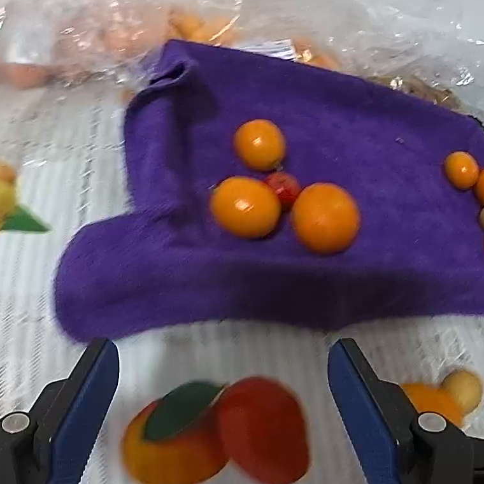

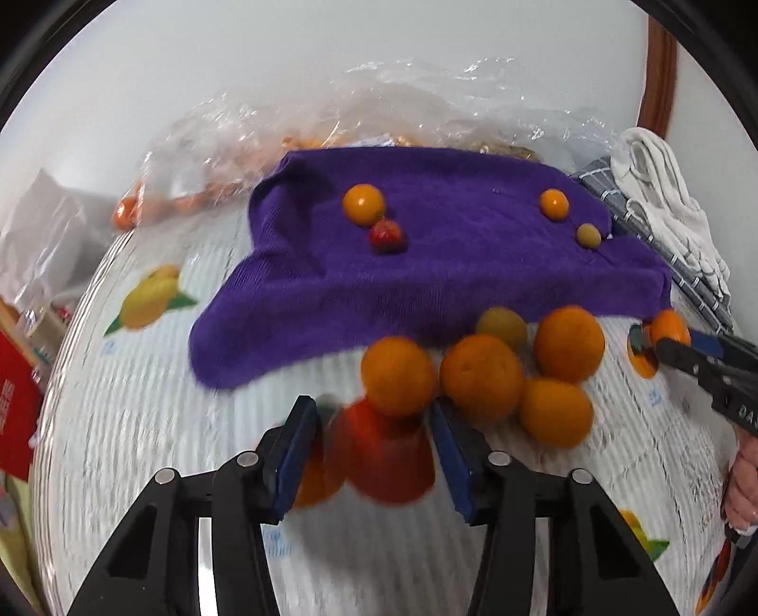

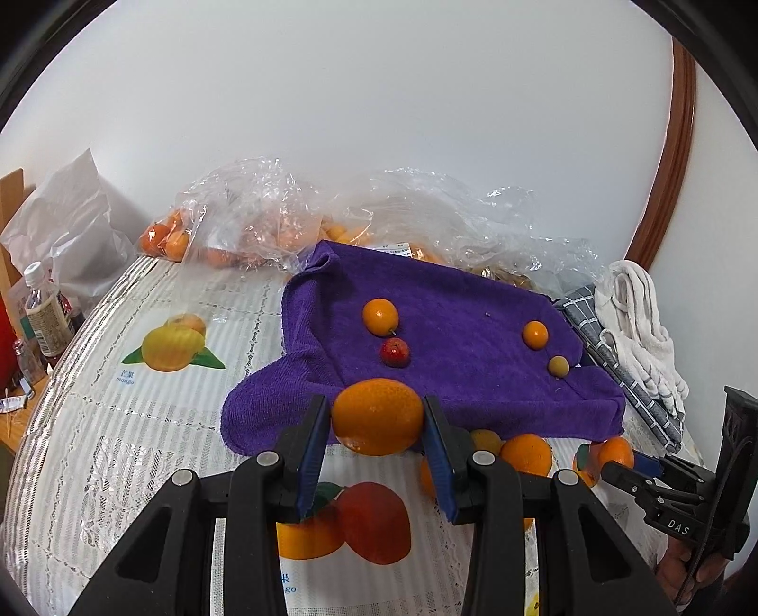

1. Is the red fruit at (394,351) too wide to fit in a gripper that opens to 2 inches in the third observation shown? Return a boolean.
false
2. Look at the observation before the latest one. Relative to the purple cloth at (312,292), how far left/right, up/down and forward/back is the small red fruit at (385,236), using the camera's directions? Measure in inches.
1.4 inches to the right; 1.7 inches up; 2.2 inches forward
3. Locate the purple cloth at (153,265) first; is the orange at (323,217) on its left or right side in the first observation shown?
right
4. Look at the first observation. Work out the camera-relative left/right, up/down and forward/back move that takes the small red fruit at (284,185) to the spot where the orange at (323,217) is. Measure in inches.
0.7 inches to the right; 0.8 inches down; 0.8 inches back
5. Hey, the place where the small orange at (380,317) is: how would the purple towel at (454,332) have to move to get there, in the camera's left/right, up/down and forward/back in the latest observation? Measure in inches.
3.1 inches to the left; 0.6 inches up; 2.0 inches back
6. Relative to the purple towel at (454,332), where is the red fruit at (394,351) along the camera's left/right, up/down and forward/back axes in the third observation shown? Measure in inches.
2.7 inches to the left; 0.5 inches down; 2.7 inches back
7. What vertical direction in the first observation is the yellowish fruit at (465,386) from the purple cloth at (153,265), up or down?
down
